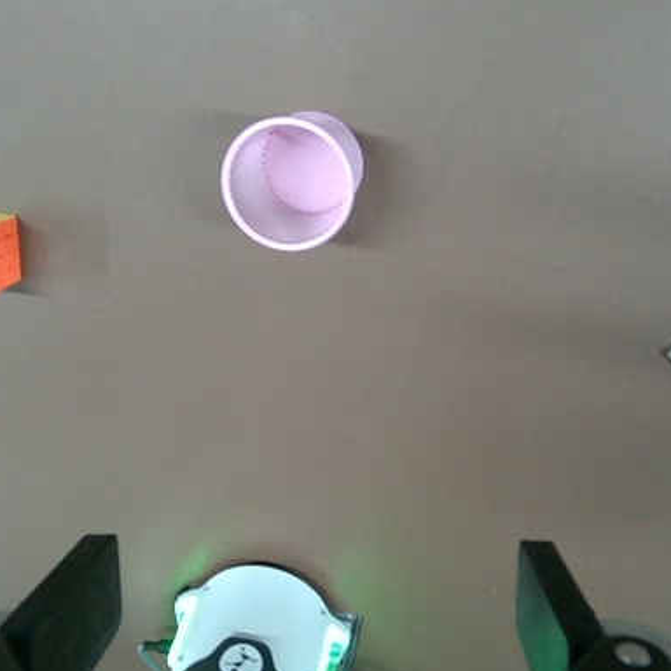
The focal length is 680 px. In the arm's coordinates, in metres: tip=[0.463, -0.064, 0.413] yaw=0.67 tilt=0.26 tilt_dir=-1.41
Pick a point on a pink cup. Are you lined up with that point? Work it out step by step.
Pink cup: pixel (292, 170)
Going straight down, the gripper lands at: (412, 245)
Gap right in the image ≈ -0.095 m
Gap up in the image ≈ 0.062 m
Image right, in the arm's axes = (cos(yaw), sin(yaw)) = (cos(0.67), sin(0.67)) = (0.784, 0.621)
Image up, in the arm's axes = (-sin(yaw), cos(yaw)) = (-0.621, 0.784)
Move = gap right · image right + gap up · image up = -0.095 · (0.784, 0.621) + 0.062 · (-0.621, 0.784) = (-0.113, -0.010) m
Target = tip + move = (0.463, -0.064) + (-0.113, -0.010) = (0.350, -0.074) m
Length of the move = √((-0.113)² + (-0.010)²) = 0.113 m
Lined up (within 0.02 m)? 0.113 ≥ 0.02, so no
